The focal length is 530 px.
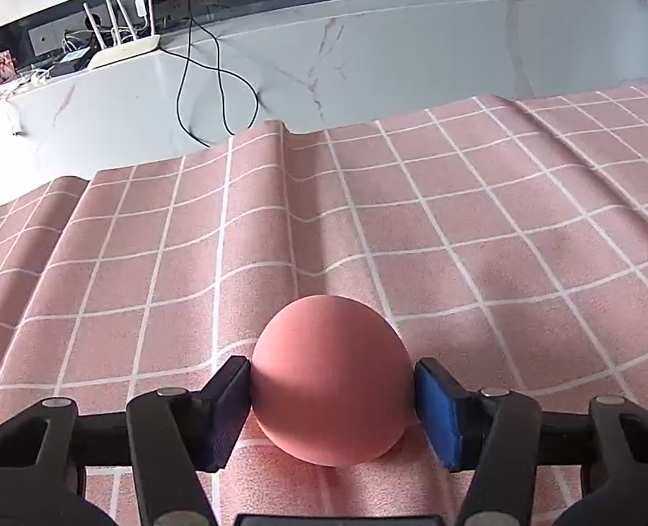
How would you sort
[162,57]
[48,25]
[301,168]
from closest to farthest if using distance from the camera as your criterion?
[301,168]
[162,57]
[48,25]

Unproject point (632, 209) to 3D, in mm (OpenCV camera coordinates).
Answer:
(165, -28, 246)

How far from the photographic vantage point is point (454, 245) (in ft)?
0.81

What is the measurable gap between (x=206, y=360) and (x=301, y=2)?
1347 millimetres

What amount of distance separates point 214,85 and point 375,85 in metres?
0.41

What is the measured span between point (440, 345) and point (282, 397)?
3.34 inches

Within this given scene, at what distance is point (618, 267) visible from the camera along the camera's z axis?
213 millimetres

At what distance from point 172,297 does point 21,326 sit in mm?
89

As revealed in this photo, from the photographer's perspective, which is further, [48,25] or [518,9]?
[48,25]

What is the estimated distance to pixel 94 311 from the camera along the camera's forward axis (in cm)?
24.8

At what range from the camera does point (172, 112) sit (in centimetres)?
128.0

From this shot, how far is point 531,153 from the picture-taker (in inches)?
11.81

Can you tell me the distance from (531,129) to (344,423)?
0.881ft

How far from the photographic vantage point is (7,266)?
0.29 metres

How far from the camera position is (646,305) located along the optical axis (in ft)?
0.63

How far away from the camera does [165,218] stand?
12.26 inches

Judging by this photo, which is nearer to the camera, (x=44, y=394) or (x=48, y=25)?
(x=44, y=394)

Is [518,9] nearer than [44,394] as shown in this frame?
No

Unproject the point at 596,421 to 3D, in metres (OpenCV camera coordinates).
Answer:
(0.049, 0.029, 0.084)

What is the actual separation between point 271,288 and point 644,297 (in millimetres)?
163

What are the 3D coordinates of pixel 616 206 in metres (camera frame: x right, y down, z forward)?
(0.154, -0.029, 0.246)

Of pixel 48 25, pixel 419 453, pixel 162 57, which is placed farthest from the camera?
pixel 48 25

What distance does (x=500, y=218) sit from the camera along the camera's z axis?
10.17 inches
